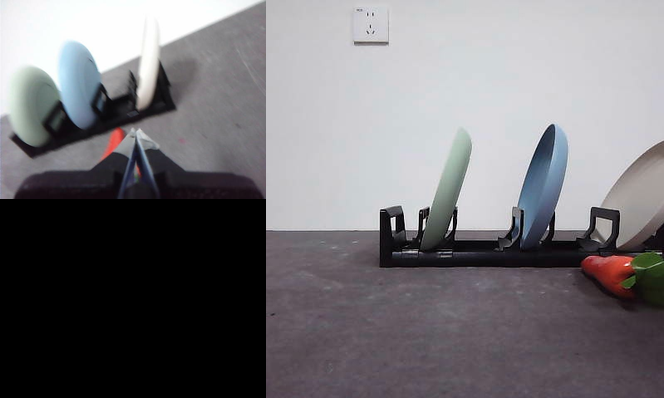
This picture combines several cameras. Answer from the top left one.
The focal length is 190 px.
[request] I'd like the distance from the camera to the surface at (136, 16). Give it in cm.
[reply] 67.0
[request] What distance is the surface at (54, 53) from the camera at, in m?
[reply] 0.742
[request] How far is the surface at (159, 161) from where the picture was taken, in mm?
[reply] 87
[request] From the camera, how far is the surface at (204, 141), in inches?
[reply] 11.7
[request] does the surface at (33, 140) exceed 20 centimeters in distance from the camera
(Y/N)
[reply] Y
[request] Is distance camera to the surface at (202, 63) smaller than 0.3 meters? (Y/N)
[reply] N
